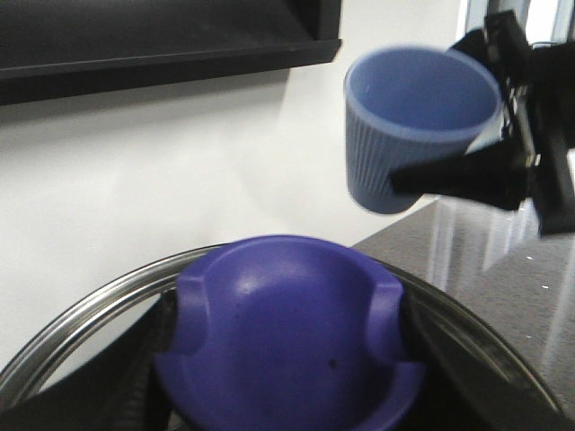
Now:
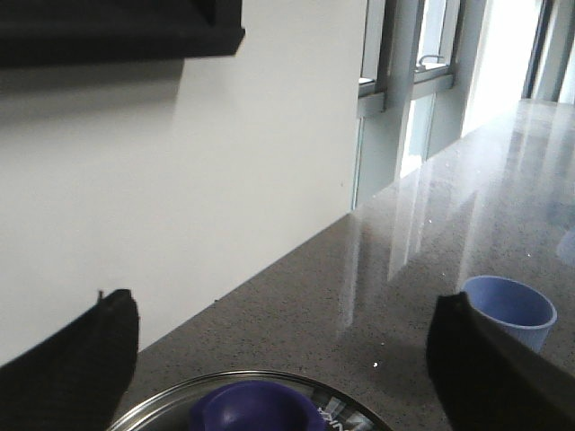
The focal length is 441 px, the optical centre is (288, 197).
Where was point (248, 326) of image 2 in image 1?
hidden
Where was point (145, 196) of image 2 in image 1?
[258, 177]
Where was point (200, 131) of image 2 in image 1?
[302, 125]
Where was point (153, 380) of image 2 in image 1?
hidden
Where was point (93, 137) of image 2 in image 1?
[223, 131]
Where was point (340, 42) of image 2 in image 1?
[430, 40]
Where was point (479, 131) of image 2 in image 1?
out of view
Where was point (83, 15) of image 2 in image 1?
[222, 41]
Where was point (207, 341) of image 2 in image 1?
hidden
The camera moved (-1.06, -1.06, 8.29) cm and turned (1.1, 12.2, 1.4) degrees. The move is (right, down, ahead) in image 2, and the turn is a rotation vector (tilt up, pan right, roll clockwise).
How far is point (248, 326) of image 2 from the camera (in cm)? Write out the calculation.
In image 1: hidden, so can't triangulate
Depth ≈ 51.2 cm
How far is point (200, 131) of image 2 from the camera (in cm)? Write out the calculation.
In image 1: (302, 125)
Lens distortion: small
With the camera's turn undone = (302, 125) rotated by (-1.1, -12.2, -1.4) degrees = (206, 133)
Shift in x = 206 - 200 = 6 px, too small to triangulate
Depth ≈ 44.7 cm
